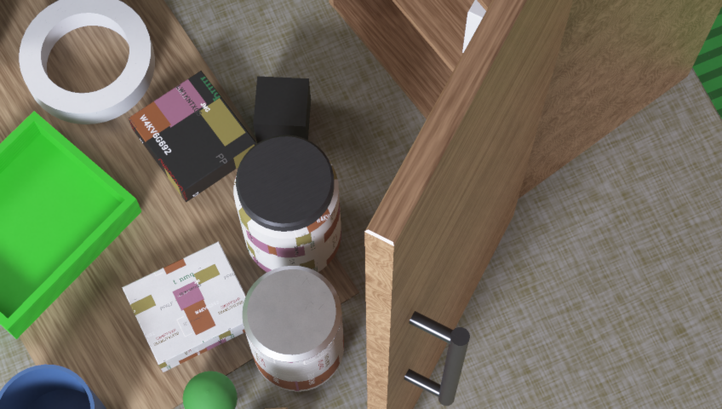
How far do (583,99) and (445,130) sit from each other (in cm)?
48.1

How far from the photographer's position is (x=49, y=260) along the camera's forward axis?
3.956 feet

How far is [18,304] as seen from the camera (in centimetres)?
119.3

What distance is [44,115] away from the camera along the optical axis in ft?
4.111

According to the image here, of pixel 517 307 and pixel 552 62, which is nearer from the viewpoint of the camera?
pixel 552 62

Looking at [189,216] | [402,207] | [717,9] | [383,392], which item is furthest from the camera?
[189,216]

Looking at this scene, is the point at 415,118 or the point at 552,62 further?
the point at 415,118

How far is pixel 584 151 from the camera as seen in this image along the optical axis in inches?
48.86

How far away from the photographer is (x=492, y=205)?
98.7cm

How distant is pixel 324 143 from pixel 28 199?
254mm

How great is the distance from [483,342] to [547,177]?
0.155 meters

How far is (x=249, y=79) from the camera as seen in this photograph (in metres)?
1.266

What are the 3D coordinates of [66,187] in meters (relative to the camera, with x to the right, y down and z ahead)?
(-0.248, -0.015, 1.227)

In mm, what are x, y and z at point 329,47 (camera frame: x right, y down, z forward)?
(-28, -138, 1276)

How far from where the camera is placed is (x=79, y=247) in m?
1.180

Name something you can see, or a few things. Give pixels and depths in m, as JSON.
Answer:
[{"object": "can", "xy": [294, 327], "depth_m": 1.075}, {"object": "box", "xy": [188, 306], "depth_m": 1.165}]

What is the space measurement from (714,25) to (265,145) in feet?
4.473

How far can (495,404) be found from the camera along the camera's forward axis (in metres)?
1.168
